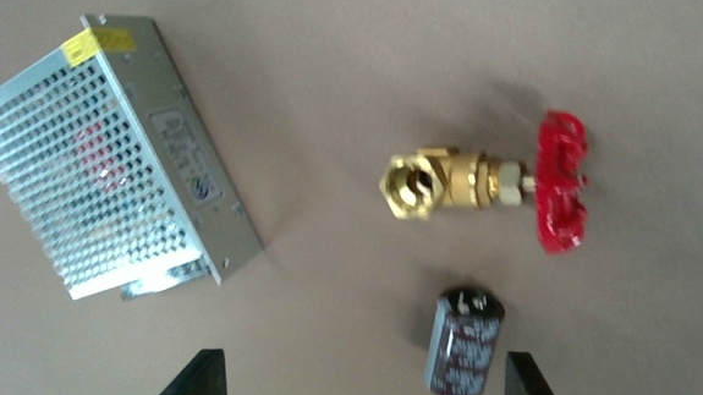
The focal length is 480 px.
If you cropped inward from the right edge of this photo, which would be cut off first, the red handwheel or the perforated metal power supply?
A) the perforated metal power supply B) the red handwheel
B
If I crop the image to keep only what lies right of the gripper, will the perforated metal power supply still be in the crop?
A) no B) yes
A
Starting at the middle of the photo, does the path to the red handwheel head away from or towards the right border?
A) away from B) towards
B
